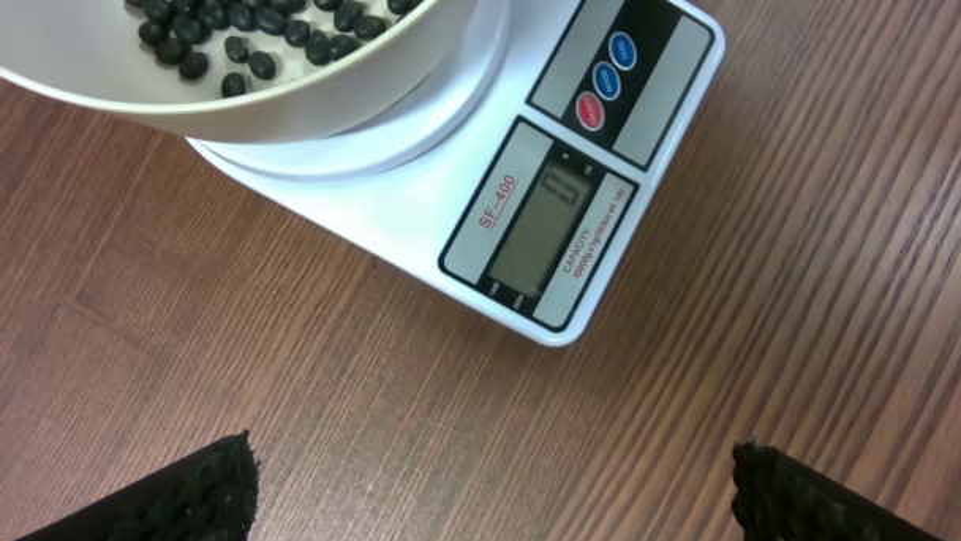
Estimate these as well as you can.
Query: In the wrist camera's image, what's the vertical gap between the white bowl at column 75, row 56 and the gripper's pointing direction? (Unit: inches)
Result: up 2.6 inches
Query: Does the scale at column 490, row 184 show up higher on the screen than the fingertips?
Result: yes
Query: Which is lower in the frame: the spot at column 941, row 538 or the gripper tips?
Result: the spot at column 941, row 538
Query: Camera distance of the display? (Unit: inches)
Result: roughly 7.8 inches
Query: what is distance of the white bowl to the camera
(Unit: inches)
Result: roughly 5.9 inches
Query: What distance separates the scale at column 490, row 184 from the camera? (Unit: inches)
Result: roughly 7.8 inches
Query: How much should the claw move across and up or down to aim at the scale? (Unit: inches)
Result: left 0.2 inches; up 0.8 inches
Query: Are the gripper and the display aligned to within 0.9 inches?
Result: yes
